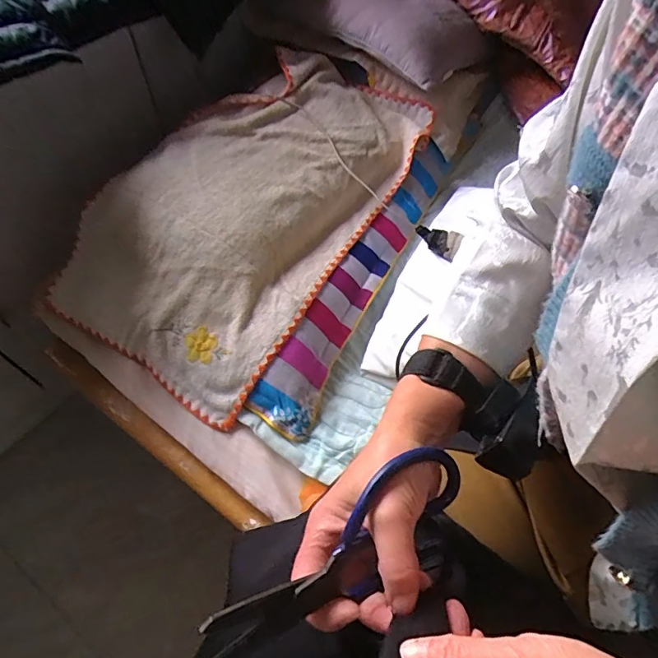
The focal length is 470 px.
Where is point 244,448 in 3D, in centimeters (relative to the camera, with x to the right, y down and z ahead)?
(-10.3, 14.6, 56.8)

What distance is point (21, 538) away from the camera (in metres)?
0.893

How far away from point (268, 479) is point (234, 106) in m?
0.526

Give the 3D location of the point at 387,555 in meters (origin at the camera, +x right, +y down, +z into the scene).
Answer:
(0.032, 0.123, 0.254)

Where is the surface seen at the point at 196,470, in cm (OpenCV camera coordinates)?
(-16.5, 17.6, 58.1)

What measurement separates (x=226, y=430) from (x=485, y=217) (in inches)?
18.78

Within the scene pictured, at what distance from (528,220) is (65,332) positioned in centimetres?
61.2

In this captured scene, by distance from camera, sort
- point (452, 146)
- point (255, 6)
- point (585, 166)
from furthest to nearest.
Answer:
point (452, 146), point (255, 6), point (585, 166)

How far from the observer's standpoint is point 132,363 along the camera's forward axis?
24.48 inches

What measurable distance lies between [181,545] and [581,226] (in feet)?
2.950

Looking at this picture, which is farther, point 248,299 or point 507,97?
point 507,97

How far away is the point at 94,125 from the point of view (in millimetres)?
699

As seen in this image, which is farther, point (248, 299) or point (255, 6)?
point (255, 6)

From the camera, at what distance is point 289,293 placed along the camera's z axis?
23.54 inches

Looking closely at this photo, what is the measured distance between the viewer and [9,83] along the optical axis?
21.06 inches

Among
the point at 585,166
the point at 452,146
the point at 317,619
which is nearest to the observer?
the point at 585,166

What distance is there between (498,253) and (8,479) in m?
1.044

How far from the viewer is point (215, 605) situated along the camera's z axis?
2.762 ft

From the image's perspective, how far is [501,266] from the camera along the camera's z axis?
0.334 metres

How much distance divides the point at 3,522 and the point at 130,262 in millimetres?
675

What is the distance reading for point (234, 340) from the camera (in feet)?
1.851

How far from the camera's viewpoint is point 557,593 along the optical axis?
14.81 inches
